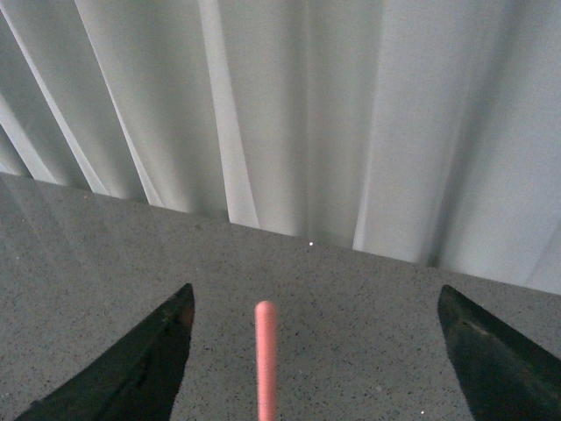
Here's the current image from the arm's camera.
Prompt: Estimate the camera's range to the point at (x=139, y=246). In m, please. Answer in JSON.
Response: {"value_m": 0.502}

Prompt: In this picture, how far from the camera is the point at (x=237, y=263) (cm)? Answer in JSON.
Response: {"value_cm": 46.4}

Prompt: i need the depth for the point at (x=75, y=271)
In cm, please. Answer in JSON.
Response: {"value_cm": 47.0}

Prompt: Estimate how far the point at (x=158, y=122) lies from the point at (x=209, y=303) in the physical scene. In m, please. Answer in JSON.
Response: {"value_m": 0.247}

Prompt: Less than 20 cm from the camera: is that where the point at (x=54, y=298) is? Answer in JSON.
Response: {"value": false}

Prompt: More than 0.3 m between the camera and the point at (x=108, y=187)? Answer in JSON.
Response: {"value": true}

